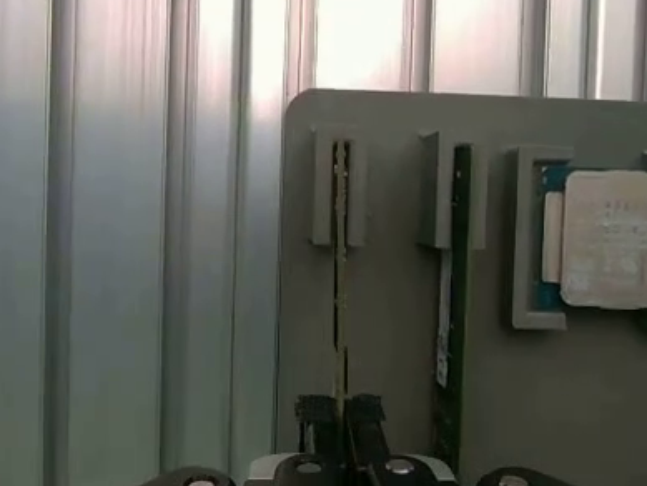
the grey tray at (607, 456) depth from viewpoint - 225 mm
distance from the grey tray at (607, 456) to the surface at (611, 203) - 87 mm
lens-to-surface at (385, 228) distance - 216 mm
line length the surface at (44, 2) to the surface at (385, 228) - 137 mm
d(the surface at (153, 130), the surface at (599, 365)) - 169 mm
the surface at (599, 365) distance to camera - 222 mm
